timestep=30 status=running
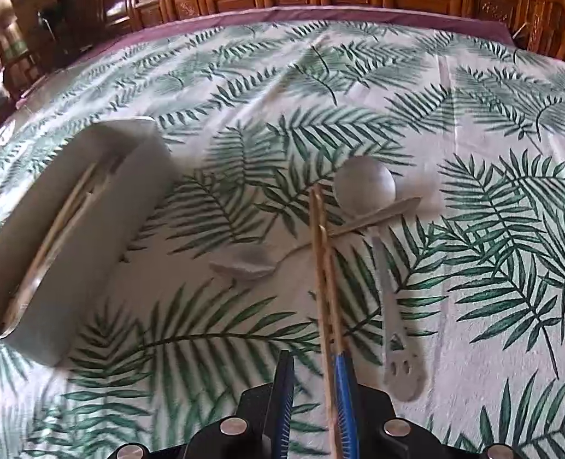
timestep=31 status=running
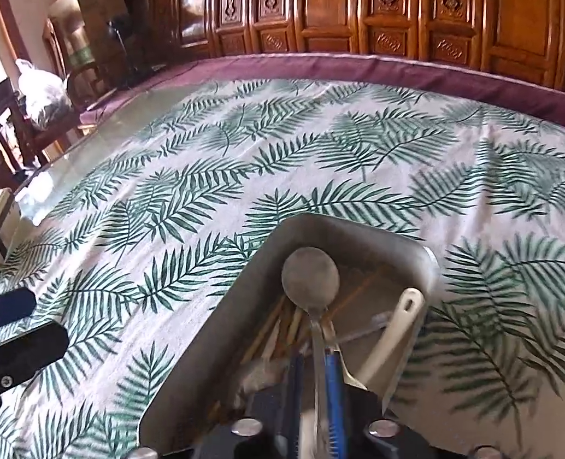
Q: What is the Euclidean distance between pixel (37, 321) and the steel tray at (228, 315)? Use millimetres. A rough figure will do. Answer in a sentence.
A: The distance of pixel (37, 321) from the steel tray at (228, 315) is about 282 mm.
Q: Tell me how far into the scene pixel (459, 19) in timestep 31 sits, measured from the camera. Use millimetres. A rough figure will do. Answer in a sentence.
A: The distance from the camera to pixel (459, 19) in timestep 31 is 860 mm.
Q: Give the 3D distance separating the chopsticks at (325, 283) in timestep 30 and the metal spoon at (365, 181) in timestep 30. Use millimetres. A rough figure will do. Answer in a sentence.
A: In the real scene, the chopsticks at (325, 283) in timestep 30 and the metal spoon at (365, 181) in timestep 30 are separated by 77 mm, point to point.
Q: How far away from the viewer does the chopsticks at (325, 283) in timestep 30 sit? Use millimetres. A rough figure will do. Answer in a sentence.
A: The chopsticks at (325, 283) in timestep 30 lies at roughly 196 mm from the camera.
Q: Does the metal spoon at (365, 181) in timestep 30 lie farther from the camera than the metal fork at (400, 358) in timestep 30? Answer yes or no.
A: Yes
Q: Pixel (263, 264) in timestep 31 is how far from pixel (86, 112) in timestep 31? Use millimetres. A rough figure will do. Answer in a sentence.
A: Pixel (86, 112) in timestep 31 and pixel (263, 264) in timestep 31 are 1542 mm apart.
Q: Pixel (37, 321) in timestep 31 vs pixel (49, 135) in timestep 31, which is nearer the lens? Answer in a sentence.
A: Pixel (37, 321) in timestep 31 and pixel (49, 135) in timestep 31 differ in depth, and the closer of them is pixel (37, 321) in timestep 31.
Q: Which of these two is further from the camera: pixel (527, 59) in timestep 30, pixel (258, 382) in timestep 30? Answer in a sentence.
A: In terms of distance to the camera, between pixel (527, 59) in timestep 30 and pixel (258, 382) in timestep 30 the larger belongs to pixel (527, 59) in timestep 30.
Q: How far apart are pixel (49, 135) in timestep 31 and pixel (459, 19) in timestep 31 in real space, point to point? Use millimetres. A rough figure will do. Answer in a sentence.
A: Pixel (49, 135) in timestep 31 and pixel (459, 19) in timestep 31 are 1844 mm apart.
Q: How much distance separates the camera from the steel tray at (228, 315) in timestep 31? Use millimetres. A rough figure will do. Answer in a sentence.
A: Looking through the camera, the steel tray at (228, 315) in timestep 31 is about 221 mm away.
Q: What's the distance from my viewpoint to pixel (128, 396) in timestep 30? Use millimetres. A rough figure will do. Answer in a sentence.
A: The range from the camera to pixel (128, 396) in timestep 30 is 171 mm.
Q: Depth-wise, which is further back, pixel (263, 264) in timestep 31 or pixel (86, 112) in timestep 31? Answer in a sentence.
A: Out of pixel (263, 264) in timestep 31 and pixel (86, 112) in timestep 31, the one further from the camera is pixel (86, 112) in timestep 31.
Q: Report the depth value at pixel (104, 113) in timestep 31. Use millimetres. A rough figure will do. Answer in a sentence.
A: Pixel (104, 113) in timestep 31 has a depth from the camera of 1226 mm.
